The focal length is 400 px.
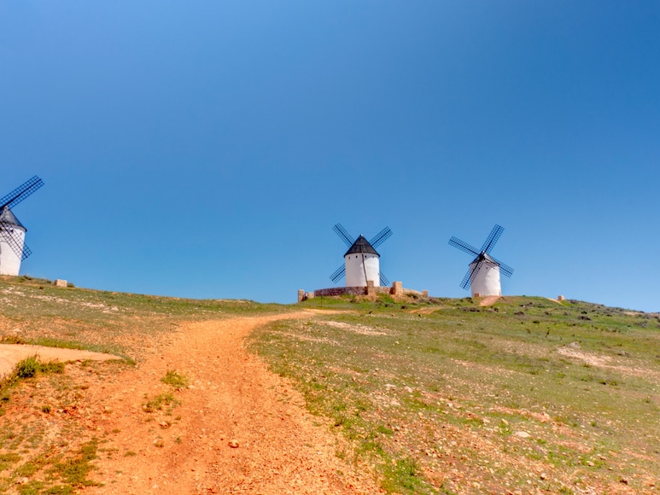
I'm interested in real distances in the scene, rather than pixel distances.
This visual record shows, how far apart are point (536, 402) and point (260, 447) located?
527 inches

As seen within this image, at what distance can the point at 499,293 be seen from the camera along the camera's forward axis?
7769 cm

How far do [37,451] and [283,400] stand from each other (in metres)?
7.64

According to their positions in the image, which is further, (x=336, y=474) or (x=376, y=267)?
(x=376, y=267)

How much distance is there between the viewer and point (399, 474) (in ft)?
34.2

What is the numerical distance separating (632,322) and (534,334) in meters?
30.1

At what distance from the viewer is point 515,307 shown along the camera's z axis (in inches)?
2570

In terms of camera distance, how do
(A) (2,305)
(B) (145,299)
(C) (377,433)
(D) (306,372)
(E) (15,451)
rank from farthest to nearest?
(B) (145,299) > (A) (2,305) > (D) (306,372) > (C) (377,433) > (E) (15,451)

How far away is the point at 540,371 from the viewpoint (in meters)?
25.7

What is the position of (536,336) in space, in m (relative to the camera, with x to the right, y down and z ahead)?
(18.92, 8.31, 39.31)

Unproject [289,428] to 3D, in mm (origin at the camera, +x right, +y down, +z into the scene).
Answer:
(-1274, 5591, 12350)

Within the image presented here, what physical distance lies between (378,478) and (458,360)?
17.5 metres

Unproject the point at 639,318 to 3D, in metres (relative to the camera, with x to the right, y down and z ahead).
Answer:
(47.00, 10.99, 66.38)

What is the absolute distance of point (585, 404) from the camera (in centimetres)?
1946

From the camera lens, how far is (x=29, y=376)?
1241cm

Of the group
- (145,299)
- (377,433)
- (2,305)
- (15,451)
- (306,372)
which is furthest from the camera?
(145,299)

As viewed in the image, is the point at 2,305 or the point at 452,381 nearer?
the point at 452,381

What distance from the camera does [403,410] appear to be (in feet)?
49.2

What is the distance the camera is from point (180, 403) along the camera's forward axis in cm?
1335

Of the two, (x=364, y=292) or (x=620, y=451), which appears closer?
(x=620, y=451)

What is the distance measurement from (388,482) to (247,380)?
825 cm

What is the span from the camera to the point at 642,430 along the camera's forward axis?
16.9 m

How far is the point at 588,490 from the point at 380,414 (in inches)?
231
